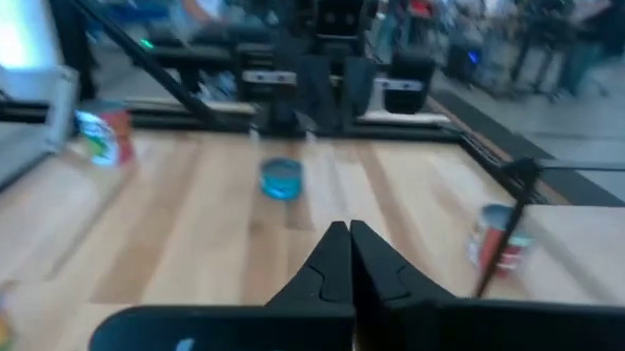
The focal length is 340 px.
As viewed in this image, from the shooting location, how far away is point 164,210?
1.449 ft

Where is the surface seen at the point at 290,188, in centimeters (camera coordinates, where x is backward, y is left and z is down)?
(-48.7, 3.1, 1.9)

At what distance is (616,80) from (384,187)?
4.902 meters

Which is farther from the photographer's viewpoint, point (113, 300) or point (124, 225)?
point (124, 225)

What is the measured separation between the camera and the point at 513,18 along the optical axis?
148.03 inches

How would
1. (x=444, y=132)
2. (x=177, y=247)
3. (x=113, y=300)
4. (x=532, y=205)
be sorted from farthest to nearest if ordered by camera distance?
(x=444, y=132) > (x=177, y=247) > (x=113, y=300) > (x=532, y=205)

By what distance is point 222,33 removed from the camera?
1142mm

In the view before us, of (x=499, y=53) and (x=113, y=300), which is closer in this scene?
(x=113, y=300)

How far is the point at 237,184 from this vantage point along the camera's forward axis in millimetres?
513

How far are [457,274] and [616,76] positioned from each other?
4992 mm

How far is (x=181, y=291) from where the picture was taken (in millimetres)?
326

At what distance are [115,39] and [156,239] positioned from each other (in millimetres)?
424

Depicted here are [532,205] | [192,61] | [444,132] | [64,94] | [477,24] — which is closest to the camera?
[532,205]

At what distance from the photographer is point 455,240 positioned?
422mm

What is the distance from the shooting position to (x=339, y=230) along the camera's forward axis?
9.6 centimetres

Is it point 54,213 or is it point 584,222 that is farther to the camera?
point 54,213

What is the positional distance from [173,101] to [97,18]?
20.4cm

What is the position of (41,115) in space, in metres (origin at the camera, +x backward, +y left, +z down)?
(-0.648, 0.531, -0.118)

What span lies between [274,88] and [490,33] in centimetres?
436.0

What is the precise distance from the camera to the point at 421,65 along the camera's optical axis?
0.331 m

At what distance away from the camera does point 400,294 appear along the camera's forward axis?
61 mm

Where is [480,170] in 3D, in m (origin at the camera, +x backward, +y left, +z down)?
(-0.607, -0.300, -0.008)

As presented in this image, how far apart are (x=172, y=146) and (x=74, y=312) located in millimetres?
365
